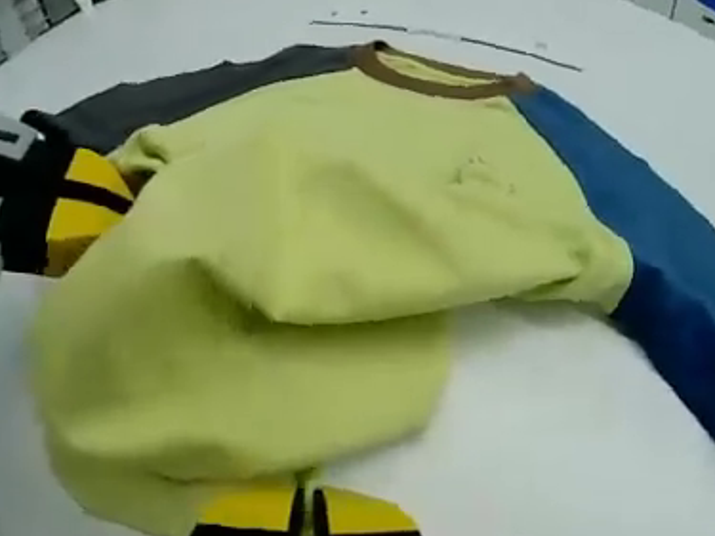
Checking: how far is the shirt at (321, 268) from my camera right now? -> 13.0 centimeters.
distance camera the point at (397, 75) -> 27.2 centimeters.
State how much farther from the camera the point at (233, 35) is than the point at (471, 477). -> 28.4 centimeters.
